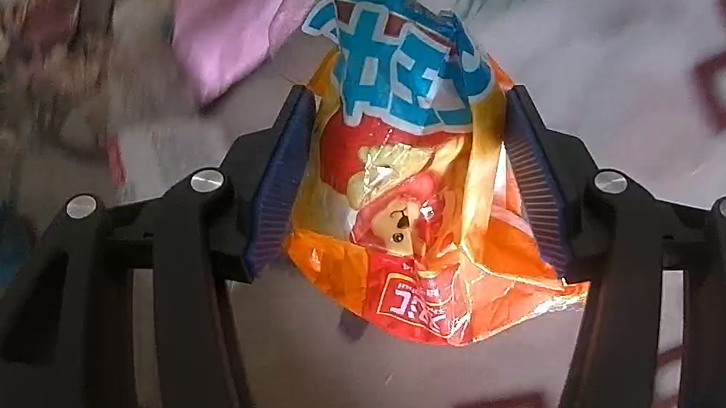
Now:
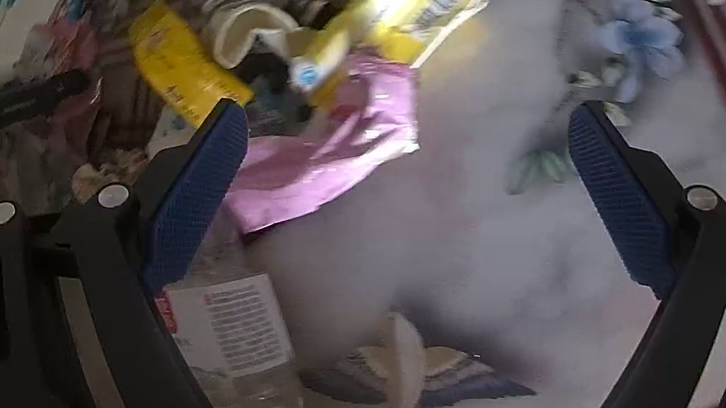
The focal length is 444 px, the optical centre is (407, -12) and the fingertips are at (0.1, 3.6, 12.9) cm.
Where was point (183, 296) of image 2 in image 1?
[130, 136]
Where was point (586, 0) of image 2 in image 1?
out of view
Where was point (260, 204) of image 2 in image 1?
[213, 48]
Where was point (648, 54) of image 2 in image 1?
out of view
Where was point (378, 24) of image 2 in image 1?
out of view
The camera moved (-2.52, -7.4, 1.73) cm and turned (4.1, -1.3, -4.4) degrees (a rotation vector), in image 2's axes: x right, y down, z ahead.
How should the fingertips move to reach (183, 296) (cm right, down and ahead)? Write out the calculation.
Match in image 1: (130, 136)
Lens distortion: too large to triangulate
Depth by eye: about 15.4 cm
Right of the camera: about -10.8 cm
Down from the camera: about 14.8 cm
Offset = (right, down, depth) - fingertips = (-10.8, 14.8, 15.4) - (0.1, 3.6, 12.9) = (-10.9, 11.2, 2.5) cm
Between the fingers? no
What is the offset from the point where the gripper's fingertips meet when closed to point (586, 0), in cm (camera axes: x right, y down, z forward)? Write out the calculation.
Match in image 1: out of view, so can't triangulate
Depth by eye: about 27.1 cm
Right of the camera: about 11.6 cm
Down from the camera: about 0.7 cm
Offset = (right, down, depth) - fingertips = (11.6, 0.7, 27.1) - (0.1, 3.6, 12.9) = (11.5, -2.9, 14.2) cm
Between the fingers? no
